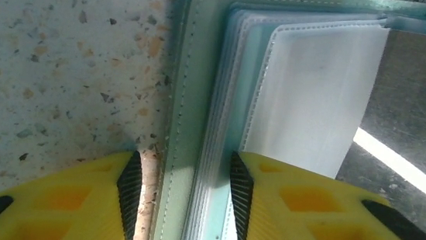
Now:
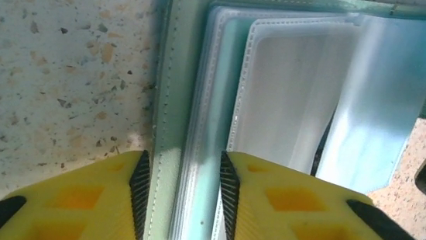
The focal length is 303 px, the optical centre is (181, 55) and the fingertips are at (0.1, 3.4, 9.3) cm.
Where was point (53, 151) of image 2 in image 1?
[93, 146]
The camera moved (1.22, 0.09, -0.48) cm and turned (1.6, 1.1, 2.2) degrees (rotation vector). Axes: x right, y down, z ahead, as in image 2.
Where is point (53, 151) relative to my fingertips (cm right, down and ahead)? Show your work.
Match in image 1: (93, 146)
Lens distortion: small
Without the rotation = (93, 146) rotated by (-1.6, -1.1, -2.2) degrees = (90, 159)
Shift in x = 90 − 53 = 37 px
Pixels from centre = 90 − 181 = -91 px
Depth = (focal length × move right − pixels from centre × move ahead) ÷ shift = (303 × 1.22 − (-91) × (-0.48)) ÷ 37 = (369.66 − 43.68) ÷ 37 = 325.98 ÷ 37 = 8.8 cm
Right of the camera = (x − centre x) × depth ÷ focal length = (53 − 181) × 8.8 ÷ 303 = -3.7 cm
Down from the camera = (y − centre y) × depth ÷ focal length = (151 − 55) × 8.8 ÷ 303 = 2.8 cm
Offset = (right, down, depth) − fingertips = (-3.7, 2.8, 8.8) − (0.1, 3.4, 9.3) = (-3.8, -0.6, -0.5) cm
Would the fingertips close on that exact spot? maybe
